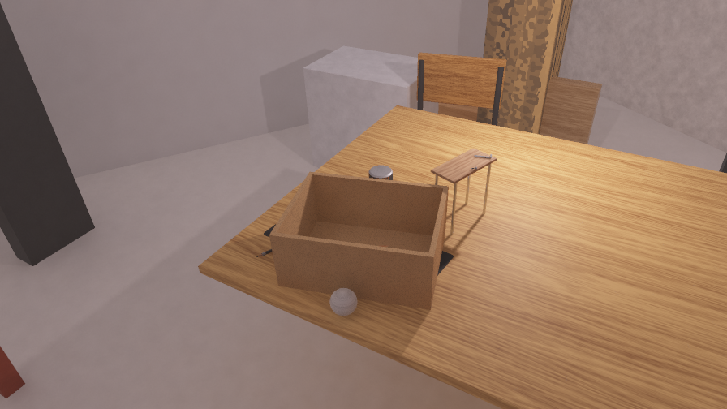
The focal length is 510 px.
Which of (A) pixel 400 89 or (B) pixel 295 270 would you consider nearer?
(B) pixel 295 270

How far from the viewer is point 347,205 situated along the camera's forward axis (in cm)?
150.1

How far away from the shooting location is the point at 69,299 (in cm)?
239.0

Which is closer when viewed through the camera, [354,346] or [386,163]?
[386,163]

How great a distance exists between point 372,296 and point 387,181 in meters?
0.331

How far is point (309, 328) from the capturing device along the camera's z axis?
2.195 metres

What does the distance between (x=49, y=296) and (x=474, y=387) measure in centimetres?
217.0

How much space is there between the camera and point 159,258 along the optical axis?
8.557 ft

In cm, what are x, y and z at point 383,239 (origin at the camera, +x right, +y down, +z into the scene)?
(5.7, 10.2, 147.9)

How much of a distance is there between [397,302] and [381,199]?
321mm

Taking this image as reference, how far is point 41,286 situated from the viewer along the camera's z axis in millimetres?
2465

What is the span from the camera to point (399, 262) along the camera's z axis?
3.908 feet

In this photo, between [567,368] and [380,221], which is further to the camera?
[380,221]

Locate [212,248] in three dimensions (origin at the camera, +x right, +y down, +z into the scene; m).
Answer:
(-0.785, 0.229, 2.658)

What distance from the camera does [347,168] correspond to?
1.821 m

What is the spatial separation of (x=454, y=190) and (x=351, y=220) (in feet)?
1.058

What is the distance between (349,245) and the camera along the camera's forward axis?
3.941ft

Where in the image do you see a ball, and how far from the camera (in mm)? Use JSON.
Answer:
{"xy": [343, 302], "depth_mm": 1209}
